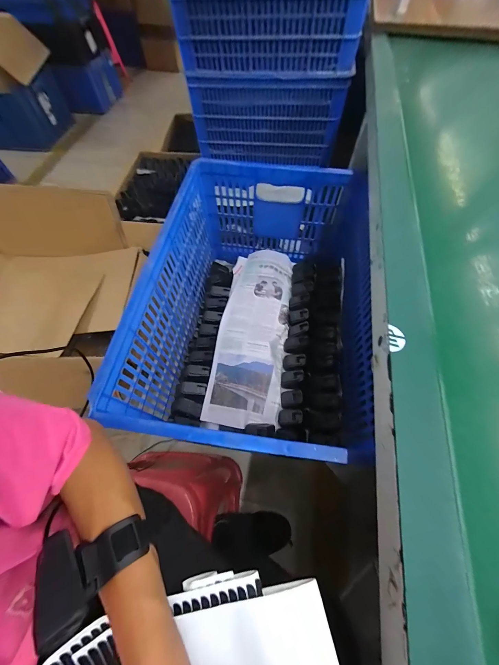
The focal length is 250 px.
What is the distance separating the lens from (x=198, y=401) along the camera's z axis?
0.635 meters

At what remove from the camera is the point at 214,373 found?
2.146ft

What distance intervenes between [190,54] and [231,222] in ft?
1.795

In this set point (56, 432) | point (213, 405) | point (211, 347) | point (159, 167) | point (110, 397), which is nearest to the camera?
point (56, 432)

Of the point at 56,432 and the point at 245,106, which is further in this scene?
the point at 245,106

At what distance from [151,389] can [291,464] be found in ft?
2.116

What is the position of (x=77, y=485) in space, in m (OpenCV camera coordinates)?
(-0.173, 0.154, 0.255)

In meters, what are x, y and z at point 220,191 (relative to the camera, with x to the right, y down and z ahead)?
(-0.080, -0.391, 0.703)

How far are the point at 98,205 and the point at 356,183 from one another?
2.566ft

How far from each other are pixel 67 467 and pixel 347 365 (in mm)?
528

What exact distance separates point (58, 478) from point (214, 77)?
115.5 centimetres

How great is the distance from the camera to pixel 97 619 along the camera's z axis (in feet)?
0.812

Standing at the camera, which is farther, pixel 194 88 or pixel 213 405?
pixel 194 88

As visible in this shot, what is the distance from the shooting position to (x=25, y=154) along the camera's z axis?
72.66 inches

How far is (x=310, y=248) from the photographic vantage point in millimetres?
833

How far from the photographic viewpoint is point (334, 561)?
74.0cm

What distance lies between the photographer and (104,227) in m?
0.887

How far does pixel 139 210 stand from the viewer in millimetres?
1187

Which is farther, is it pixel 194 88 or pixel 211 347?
pixel 194 88

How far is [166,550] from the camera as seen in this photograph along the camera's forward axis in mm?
289

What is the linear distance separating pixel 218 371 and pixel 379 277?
424 mm

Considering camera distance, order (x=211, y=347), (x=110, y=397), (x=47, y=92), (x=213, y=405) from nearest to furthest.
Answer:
(x=110, y=397), (x=213, y=405), (x=211, y=347), (x=47, y=92)

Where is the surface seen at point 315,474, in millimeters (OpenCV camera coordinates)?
(237, 506, 906)
